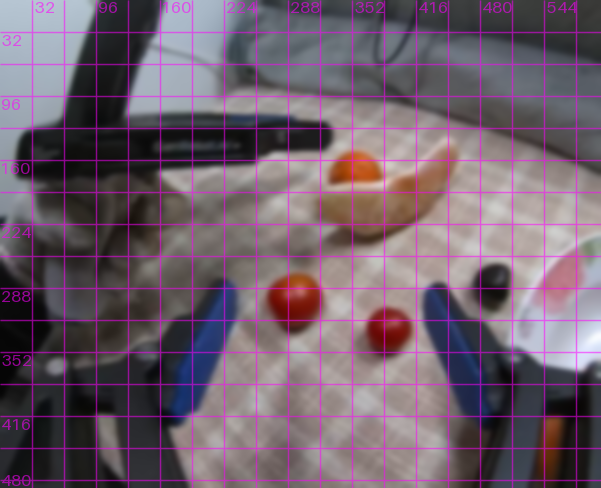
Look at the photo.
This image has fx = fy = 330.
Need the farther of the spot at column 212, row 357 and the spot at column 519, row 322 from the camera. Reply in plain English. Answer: It would be the spot at column 519, row 322.
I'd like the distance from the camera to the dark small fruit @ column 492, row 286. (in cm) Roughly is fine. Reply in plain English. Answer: Close to 16 cm.
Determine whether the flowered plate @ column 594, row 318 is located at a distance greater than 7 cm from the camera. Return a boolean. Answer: True
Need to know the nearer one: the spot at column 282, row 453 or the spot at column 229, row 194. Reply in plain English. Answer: The spot at column 282, row 453, it seems.
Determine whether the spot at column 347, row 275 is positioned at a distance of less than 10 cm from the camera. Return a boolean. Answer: False
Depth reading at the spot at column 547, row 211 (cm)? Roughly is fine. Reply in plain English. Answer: 19 cm.
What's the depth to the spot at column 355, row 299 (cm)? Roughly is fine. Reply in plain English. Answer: 20 cm.
